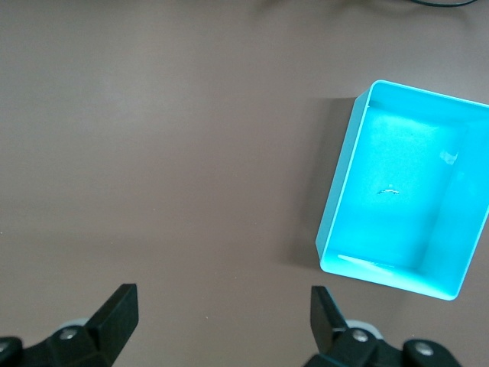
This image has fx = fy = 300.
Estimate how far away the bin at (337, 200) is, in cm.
49.0
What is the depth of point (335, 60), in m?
0.542
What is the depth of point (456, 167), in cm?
55.8
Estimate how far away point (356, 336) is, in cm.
10.3
